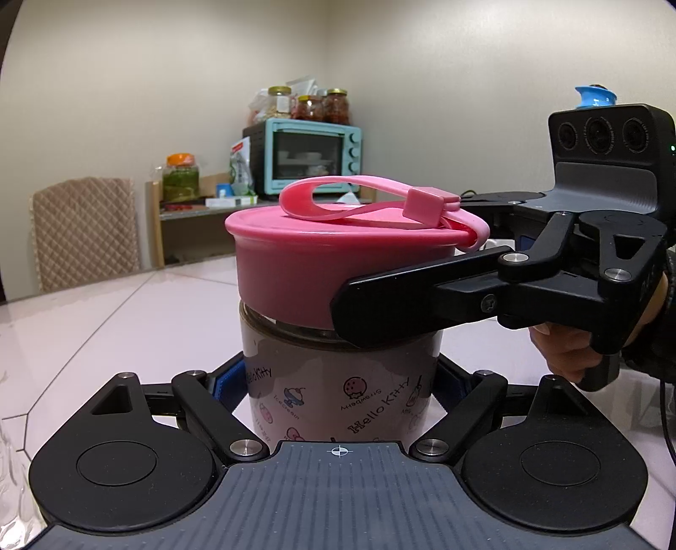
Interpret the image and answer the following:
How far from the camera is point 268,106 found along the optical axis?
104.3 cm

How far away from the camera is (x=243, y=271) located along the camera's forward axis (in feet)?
0.301

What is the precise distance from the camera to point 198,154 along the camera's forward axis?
43.24 inches

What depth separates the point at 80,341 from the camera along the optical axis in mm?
253

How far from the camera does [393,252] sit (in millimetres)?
80

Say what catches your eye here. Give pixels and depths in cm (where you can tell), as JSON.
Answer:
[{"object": "padded chair", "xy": [85, 233], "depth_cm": 81.1}, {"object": "pink loop strap", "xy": [359, 199]}, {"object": "glass bottle", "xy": [338, 381]}, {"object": "white table", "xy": [127, 322], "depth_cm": 30.6}, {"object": "teal toaster oven", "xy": [313, 157], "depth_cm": 120.0}]

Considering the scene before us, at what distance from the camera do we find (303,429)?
0.097 metres

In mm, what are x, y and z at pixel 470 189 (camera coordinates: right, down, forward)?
(436, -294, 953)

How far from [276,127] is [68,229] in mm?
820

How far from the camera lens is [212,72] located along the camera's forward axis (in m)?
1.032

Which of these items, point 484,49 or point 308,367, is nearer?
point 308,367

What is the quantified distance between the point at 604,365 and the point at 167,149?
1322mm

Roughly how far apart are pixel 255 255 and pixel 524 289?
7.2 cm

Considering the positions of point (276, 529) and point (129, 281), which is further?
point (129, 281)

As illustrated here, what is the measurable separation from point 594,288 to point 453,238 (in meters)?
0.044

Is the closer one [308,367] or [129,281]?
[308,367]

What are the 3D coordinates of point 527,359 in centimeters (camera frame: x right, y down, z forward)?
(18.4, 7.8, 26.3)

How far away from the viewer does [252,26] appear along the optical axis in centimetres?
105.6
